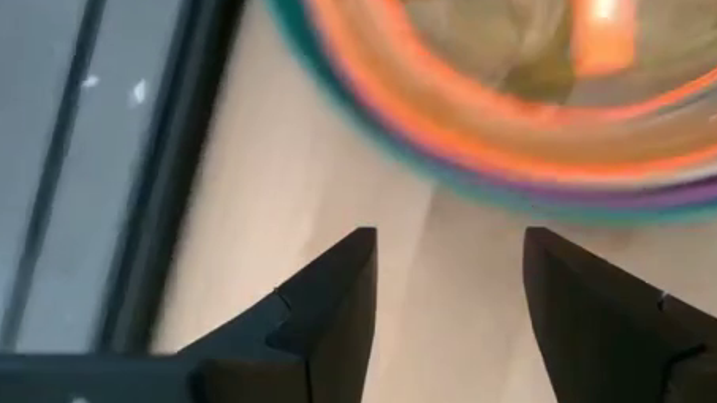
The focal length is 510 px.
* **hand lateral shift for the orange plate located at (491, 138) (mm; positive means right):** 14
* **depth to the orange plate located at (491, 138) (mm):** 152
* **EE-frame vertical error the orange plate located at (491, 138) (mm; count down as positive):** -12
